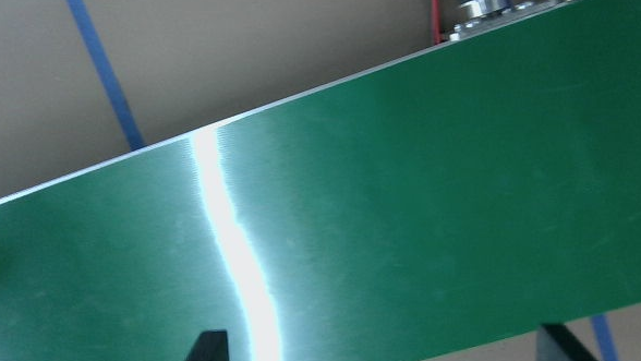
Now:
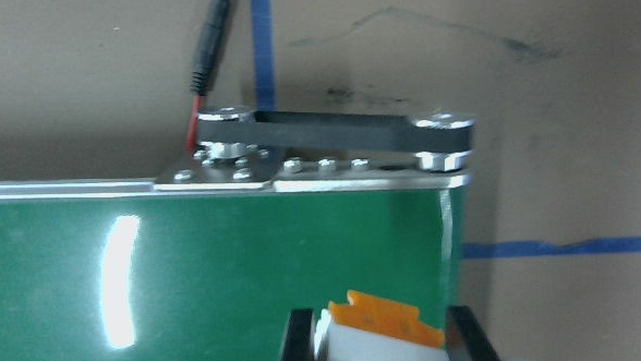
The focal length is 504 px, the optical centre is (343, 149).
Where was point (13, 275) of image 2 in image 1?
[346, 156]
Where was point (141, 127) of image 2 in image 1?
[386, 35]
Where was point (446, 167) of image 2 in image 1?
out of view
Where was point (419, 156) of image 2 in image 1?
out of view
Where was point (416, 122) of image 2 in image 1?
out of view
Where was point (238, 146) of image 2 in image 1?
out of view
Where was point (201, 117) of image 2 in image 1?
out of view
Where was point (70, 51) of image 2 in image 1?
out of view
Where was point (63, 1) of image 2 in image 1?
out of view
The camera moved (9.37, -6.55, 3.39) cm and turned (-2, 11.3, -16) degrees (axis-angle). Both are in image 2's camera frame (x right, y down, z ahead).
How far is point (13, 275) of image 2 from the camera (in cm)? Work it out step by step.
Same point in image 1: (346, 156)
Lens distortion: small
Corrected for the turn = (346, 156) rotated by (2, -11.3, 16) degrees = (247, 125)
Shift in x = 247 - 13 = 234 px
Pixels from centre = 247 - 343 = -96 px
Depth = (focal length * move right - pixels from centre * move ahead) / shift = (504 * 9.37 - (-96) * 3.39) / 234 = (4722.48 - (-325.44)) / 234 = 5047.92 / 234 = 21.6 cm
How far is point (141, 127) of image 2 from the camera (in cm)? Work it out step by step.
Same point in image 1: (386, 35)
Lens distortion: small
Corrected for the turn = (386, 35) rotated by (2, -11.3, 16) degrees = (320, 20)
Shift in x = 320 - 141 = 179 px
Pixels from centre = 320 - 343 = -23 px
Depth = (focal length * move right - pixels from centre * move ahead) / shift = (504 * 9.37 - (-23) * 3.39) / 179 = (4722.48 - (-77.97)) / 179 = 4800.45 / 179 = 26.8 cm
